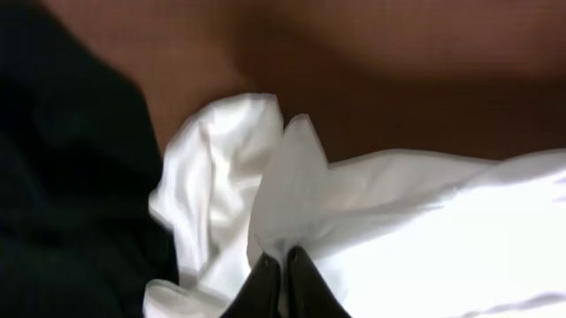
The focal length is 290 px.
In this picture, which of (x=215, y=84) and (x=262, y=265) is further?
(x=215, y=84)

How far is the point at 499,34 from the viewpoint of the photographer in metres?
0.24

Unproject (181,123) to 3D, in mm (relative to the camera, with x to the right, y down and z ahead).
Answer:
(-85, -30, 235)

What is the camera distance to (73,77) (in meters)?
0.22

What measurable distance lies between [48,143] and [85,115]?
0.103 feet

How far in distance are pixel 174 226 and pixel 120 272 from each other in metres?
0.05

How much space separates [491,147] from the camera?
0.827ft

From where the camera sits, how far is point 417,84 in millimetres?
244

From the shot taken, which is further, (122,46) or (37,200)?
(122,46)

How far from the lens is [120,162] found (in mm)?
222

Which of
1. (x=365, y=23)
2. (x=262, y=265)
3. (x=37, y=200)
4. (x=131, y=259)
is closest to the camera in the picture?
(x=262, y=265)

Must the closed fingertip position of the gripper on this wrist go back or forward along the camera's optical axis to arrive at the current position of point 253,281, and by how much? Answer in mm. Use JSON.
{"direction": "back", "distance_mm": 27}

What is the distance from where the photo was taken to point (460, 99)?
0.811ft

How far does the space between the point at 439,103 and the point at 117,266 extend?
0.29 meters

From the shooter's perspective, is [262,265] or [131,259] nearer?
[262,265]

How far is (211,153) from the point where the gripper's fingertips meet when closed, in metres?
0.14

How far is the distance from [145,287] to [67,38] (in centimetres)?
20.2

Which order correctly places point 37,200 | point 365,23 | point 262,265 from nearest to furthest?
1. point 262,265
2. point 37,200
3. point 365,23

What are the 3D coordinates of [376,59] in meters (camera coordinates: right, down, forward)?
(0.076, -0.084, 0.240)

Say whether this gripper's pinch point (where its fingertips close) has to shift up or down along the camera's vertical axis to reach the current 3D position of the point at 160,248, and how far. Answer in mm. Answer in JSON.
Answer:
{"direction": "down", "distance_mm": 35}

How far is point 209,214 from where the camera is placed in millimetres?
224

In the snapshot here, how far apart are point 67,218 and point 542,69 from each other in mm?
399

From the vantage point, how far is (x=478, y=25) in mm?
243

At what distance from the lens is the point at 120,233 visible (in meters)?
0.21

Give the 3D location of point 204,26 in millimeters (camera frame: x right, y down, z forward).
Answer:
(-65, -107, 229)

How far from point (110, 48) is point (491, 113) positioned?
0.32m

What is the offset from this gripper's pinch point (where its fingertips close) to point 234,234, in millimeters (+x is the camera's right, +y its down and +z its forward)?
(-39, 26, 135)
